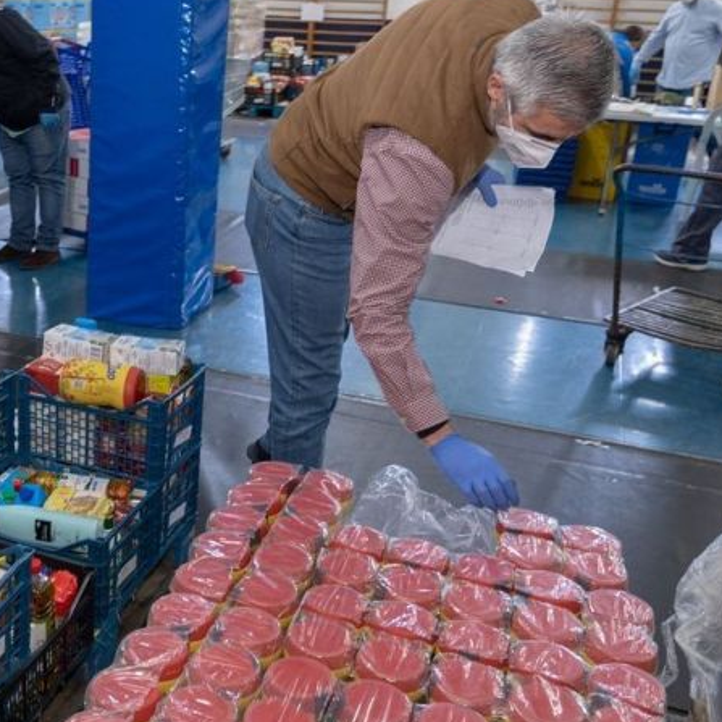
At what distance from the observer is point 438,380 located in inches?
158

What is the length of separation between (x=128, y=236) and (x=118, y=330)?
47 centimetres

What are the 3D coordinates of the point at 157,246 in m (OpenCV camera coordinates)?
(-0.96, -0.54, 4.18)

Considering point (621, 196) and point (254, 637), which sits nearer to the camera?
point (254, 637)

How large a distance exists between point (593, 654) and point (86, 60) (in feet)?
18.2

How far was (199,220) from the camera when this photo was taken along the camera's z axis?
170 inches

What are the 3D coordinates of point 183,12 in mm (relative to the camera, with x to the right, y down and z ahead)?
(-762, -1495, 3784)

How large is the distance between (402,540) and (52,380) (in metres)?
1.08

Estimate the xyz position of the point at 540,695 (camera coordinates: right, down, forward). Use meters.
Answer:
(0.30, 0.57, 1.55)

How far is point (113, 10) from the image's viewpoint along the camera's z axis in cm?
384

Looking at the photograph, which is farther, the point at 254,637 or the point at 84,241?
the point at 84,241

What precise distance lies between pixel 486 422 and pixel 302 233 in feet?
5.64

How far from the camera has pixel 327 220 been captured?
84.2 inches

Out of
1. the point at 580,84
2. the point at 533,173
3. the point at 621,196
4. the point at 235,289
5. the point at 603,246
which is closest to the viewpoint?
the point at 580,84

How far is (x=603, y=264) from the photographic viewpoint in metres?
6.02

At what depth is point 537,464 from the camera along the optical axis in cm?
334

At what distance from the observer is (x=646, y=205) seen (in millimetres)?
7760

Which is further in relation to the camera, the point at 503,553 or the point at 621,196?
the point at 621,196

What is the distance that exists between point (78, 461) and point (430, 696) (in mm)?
1268

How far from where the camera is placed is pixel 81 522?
6.83ft

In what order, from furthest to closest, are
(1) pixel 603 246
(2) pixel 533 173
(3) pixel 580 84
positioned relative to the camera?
(2) pixel 533 173
(1) pixel 603 246
(3) pixel 580 84

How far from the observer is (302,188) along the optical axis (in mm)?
2123

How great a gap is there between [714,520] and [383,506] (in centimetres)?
139
